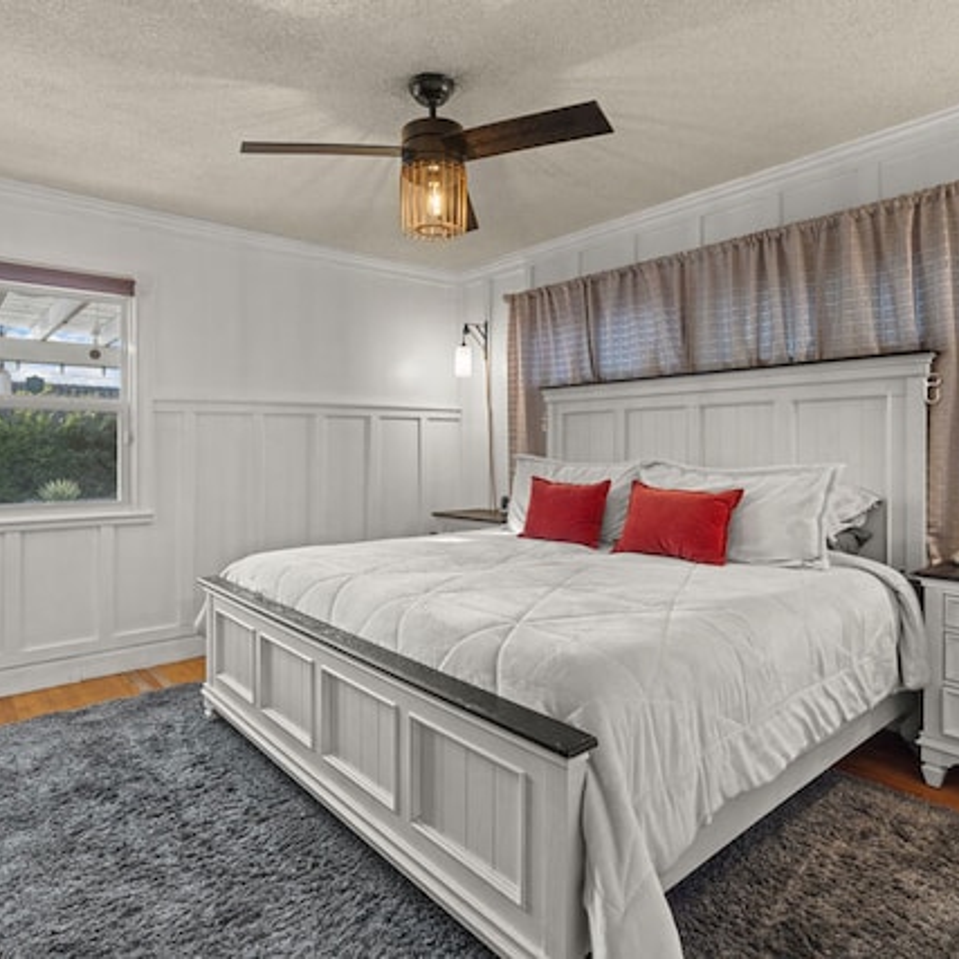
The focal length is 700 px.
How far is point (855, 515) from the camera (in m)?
3.020
